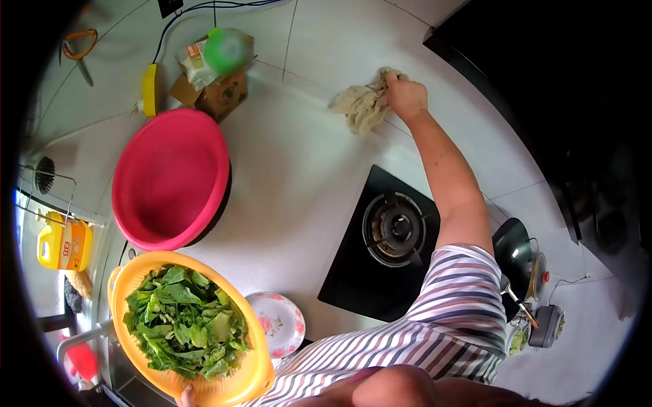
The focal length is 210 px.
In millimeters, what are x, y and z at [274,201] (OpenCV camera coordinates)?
(-152, -7, 493)

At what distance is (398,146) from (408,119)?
0.263 meters

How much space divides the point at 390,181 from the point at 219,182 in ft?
1.496

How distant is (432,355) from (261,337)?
0.219 m

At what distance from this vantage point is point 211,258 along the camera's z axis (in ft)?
1.414

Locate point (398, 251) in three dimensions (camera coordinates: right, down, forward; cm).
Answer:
(17.2, 13.0, 55.0)

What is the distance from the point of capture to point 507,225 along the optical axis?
58.6 centimetres

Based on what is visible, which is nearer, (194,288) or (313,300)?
(194,288)

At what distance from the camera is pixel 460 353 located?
12.7 centimetres

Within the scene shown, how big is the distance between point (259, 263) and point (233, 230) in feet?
0.334

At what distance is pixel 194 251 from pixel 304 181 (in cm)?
34.0

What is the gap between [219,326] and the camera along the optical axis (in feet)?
0.809

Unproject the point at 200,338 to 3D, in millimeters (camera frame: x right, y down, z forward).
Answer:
(-215, 212, 224)

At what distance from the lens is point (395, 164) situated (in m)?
0.613

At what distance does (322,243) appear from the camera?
19.68 inches

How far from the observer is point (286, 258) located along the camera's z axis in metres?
0.468

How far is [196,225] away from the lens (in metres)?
0.306

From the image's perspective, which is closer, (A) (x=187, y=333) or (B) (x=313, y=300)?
(A) (x=187, y=333)

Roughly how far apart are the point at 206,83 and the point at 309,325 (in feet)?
2.094

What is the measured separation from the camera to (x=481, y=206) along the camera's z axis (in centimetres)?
25.6
